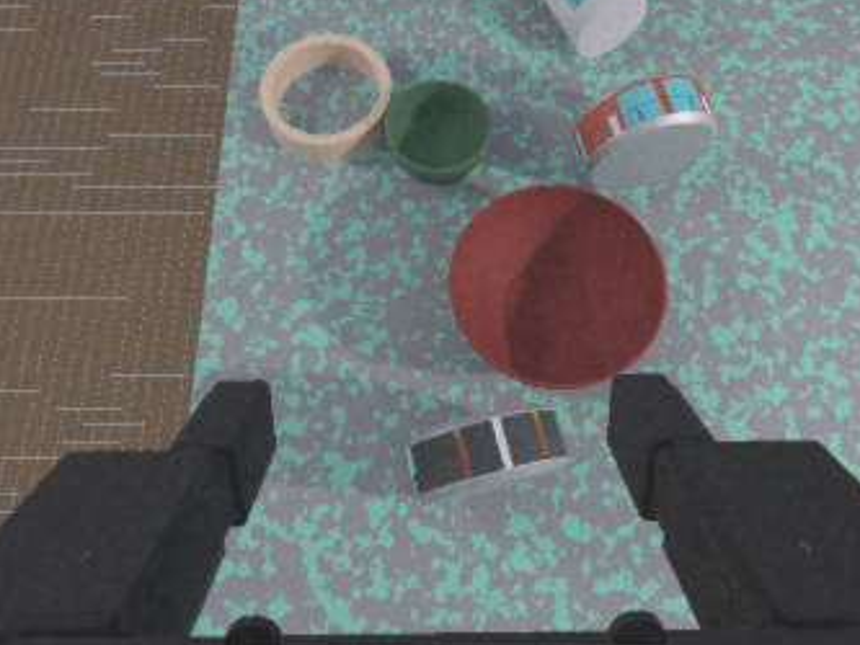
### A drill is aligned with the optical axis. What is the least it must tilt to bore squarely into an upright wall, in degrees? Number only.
73

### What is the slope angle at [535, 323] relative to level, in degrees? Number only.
0

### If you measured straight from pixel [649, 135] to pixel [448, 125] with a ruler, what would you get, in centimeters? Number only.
14.8

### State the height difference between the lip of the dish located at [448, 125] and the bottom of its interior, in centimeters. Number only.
2.8

